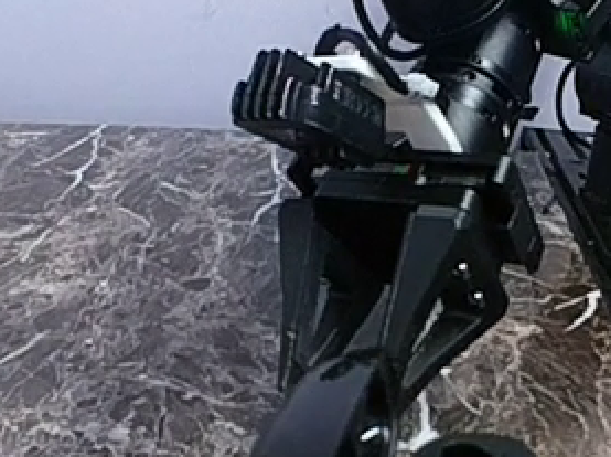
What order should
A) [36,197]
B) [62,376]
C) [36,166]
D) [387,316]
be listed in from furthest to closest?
[36,166] > [36,197] > [62,376] > [387,316]

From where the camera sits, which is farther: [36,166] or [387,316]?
[36,166]

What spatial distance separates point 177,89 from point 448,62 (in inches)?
19.67

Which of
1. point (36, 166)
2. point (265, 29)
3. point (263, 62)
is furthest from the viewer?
point (265, 29)

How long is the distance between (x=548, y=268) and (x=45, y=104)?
0.57 metres

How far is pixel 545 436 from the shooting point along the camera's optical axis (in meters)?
0.32

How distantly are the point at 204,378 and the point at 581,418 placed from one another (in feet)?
0.58

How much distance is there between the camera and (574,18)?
32.9 centimetres

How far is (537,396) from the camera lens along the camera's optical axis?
34.2 cm

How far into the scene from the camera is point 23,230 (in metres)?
0.50

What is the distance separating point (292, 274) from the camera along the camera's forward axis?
0.30 meters

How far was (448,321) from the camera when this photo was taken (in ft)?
0.98

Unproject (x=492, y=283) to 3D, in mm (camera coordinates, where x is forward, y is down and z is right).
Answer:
(290, 21, 73)

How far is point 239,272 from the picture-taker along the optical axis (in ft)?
1.47

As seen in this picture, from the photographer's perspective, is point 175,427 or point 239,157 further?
point 239,157

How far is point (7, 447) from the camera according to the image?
0.30 metres

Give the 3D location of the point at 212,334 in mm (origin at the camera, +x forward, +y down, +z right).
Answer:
(390, 54, -49)

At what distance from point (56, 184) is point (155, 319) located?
227mm

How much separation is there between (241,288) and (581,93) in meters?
0.27

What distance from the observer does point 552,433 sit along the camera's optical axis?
315 mm

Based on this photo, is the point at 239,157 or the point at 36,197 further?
the point at 239,157

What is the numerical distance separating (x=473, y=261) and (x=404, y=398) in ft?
0.19

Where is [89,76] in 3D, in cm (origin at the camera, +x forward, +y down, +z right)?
(77.7, -16.1, -23.2)
